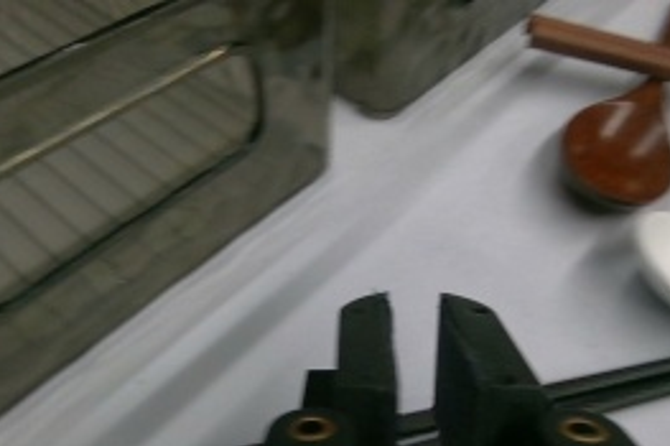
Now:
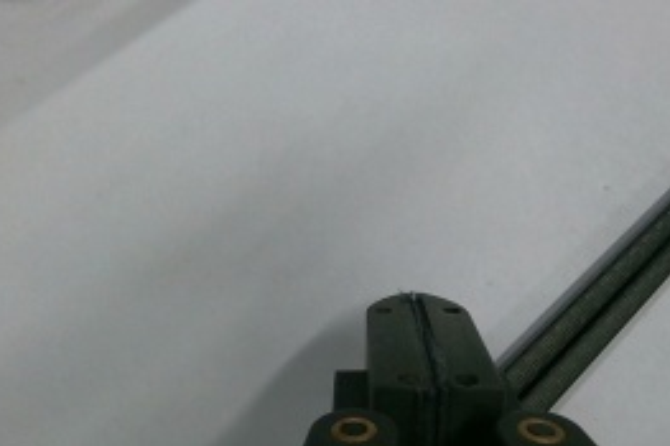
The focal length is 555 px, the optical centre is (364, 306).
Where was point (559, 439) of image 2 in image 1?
on the gripper
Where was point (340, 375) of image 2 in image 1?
on the gripper
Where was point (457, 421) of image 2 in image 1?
on the gripper
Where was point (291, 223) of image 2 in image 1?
out of view
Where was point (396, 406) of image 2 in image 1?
on the gripper
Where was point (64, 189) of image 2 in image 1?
out of view
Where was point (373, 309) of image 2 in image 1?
on the gripper
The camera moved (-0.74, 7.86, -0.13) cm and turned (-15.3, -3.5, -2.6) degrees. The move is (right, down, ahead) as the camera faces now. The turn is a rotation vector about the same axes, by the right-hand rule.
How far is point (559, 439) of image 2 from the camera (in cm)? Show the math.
Same point in image 1: it moves with the camera, so can't triangulate
Depth: about 6.9 cm
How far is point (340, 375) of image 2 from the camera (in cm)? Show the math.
Same point in image 1: it moves with the camera, so can't triangulate
Depth: about 9.0 cm
